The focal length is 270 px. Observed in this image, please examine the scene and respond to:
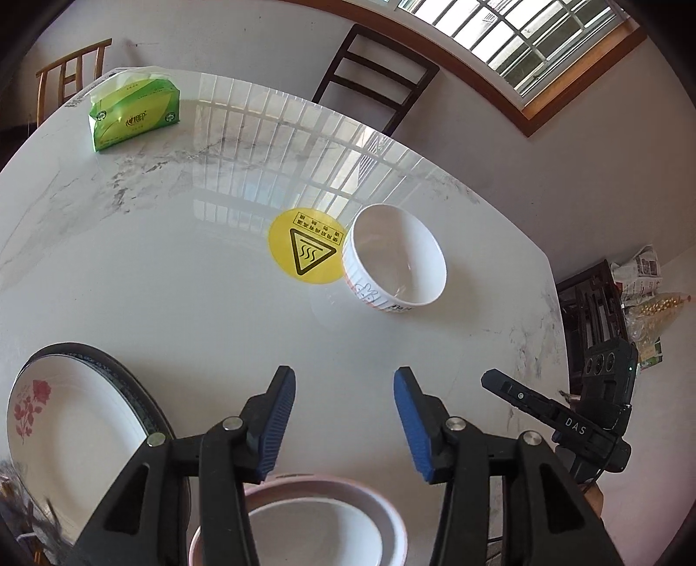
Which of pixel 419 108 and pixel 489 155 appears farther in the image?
pixel 489 155

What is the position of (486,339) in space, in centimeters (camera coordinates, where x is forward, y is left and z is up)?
(35.7, -21.4, -5.7)

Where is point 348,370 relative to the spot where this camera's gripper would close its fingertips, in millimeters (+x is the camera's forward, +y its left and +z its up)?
(120, -5, -31)

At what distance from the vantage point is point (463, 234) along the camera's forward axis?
1.410 ft

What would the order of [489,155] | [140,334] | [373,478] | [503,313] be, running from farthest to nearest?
[489,155], [503,313], [373,478], [140,334]

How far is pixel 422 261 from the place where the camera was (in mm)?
290

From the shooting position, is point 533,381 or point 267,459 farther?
point 533,381

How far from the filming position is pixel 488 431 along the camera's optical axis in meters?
0.299

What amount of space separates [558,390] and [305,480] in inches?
23.51

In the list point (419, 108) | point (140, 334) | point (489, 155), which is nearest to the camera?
point (140, 334)

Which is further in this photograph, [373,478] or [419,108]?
[419,108]

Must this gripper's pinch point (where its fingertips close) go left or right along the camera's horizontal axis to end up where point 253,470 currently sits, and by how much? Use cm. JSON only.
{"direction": "left", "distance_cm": 2.5}

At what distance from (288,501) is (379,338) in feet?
0.620

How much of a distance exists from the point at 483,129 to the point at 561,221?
0.834 meters

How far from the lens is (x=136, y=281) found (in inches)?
7.45

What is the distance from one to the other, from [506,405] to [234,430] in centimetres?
40.5

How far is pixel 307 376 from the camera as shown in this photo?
0.231 metres

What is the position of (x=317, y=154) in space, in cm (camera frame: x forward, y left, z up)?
(34.6, 3.8, 21.4)

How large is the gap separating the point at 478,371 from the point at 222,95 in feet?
1.953

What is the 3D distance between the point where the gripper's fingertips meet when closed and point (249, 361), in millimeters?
117

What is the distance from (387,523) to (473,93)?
1.184m

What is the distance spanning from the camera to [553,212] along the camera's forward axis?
43.82 inches

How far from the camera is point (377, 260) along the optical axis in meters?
0.310

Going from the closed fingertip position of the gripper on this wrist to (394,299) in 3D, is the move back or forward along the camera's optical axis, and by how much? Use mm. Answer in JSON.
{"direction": "forward", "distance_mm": 96}

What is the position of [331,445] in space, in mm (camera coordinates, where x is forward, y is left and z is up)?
(216, 11, -130)

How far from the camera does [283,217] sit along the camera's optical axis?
0.923 ft

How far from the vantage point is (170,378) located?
179 mm
